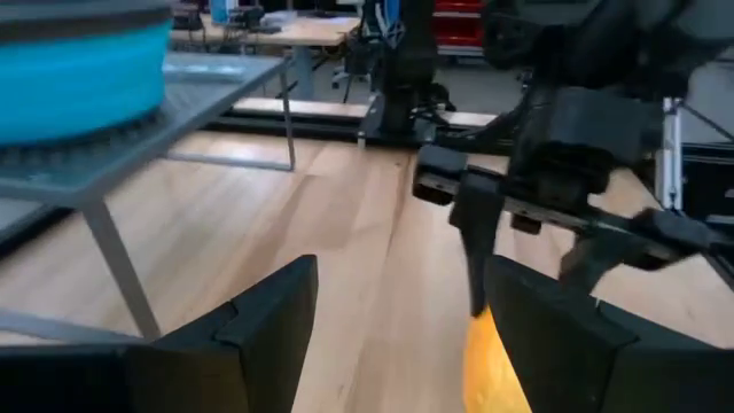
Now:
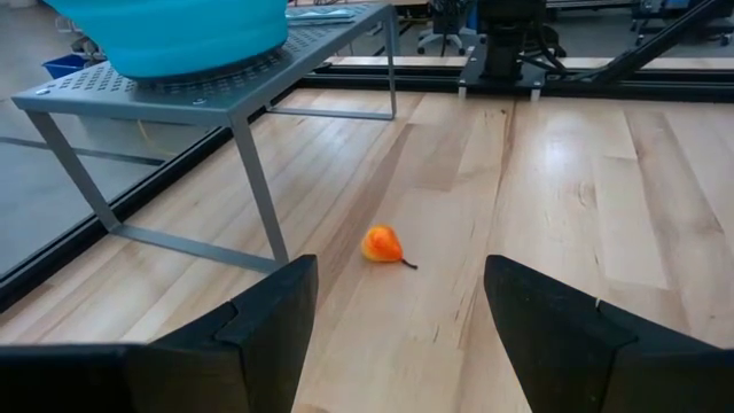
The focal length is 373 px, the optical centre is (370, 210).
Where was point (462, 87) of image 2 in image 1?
[361, 139]
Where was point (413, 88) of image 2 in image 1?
[315, 137]
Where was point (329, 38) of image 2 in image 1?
[214, 98]
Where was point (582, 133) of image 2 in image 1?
hidden
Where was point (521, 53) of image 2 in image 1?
[414, 109]
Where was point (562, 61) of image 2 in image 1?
[451, 116]
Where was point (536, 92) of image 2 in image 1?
[426, 147]
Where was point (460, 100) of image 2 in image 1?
[359, 151]
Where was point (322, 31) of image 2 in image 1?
[209, 89]
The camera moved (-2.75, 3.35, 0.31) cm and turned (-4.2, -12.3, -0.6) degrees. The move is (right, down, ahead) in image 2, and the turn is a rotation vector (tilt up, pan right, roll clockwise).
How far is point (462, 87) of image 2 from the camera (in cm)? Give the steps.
Match in image 1: (361, 139)
Lens distortion: small
Corrected for the turn = (361, 139) rotated by (4.2, 12.3, 0.6) degrees = (443, 109)
Shift in y = 109 - 87 = 22 px
Pixels from centre = 109 - 210 = -101 px
Depth = (focal length * move down - pixels from centre * move ahead) / shift = (373 * 3.35 - (-101) * 0.31) / 22 = (1249.55 - (-31.31)) / 22 = 1280.86 / 22 = 58.2 cm
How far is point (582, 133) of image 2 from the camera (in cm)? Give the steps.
Match in image 1: hidden, so can't triangulate
Depth: about 45.9 cm
